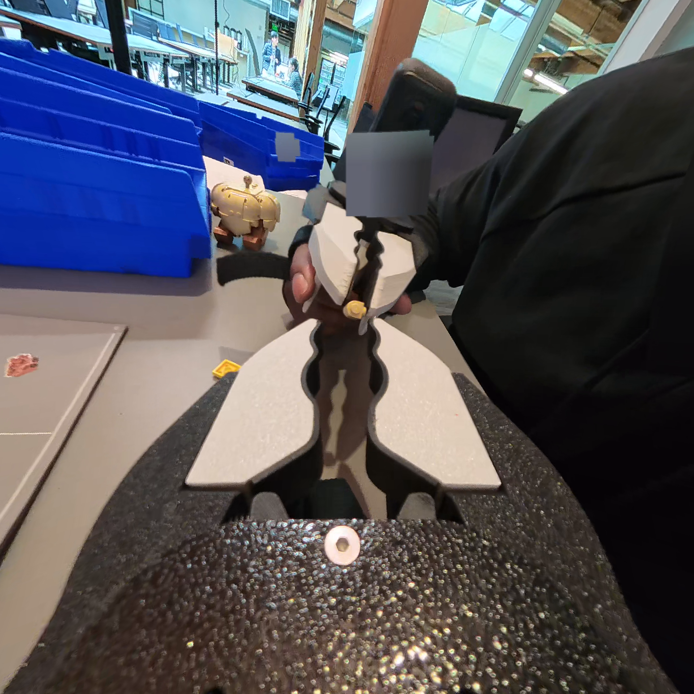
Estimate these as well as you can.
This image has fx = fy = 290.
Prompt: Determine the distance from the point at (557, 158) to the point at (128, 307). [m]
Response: Best guess: 0.386 metres.

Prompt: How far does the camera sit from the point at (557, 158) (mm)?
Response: It's roughly 251 millimetres from the lens.

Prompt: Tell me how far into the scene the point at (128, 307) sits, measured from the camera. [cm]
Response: Around 24.3 centimetres.

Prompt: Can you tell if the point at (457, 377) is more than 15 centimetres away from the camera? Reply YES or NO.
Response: NO

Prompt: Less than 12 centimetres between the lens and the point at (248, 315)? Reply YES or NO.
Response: NO

